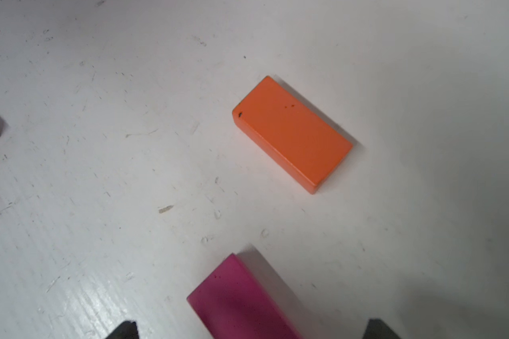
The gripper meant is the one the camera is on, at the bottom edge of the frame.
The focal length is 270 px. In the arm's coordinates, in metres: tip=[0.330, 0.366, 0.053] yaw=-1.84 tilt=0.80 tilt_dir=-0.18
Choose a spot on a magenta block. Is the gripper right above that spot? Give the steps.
Magenta block: pixel (255, 336)
Spot straight below the gripper: (258, 323)
Error right in the image ≈ -0.002 m
Error up in the image ≈ -0.006 m
Image right, in the arm's axes = (cos(yaw), sin(yaw)) = (cos(-1.84), sin(-1.84)) = (-0.266, -0.964)
Image up, in the arm's axes = (-sin(yaw), cos(yaw)) = (0.964, -0.266)
Move = error right · image right + error up · image up = -0.002 · (-0.266, -0.964) + (-0.006) · (0.964, -0.266) = (-0.005, 0.004) m
Target = tip + move = (0.330, 0.366) + (-0.005, 0.004) = (0.325, 0.370) m
Distance to move = √((-0.005)² + 0.004²) = 0.006 m
Lined up (within 0.02 m)? 0.006 < 0.02, so yes
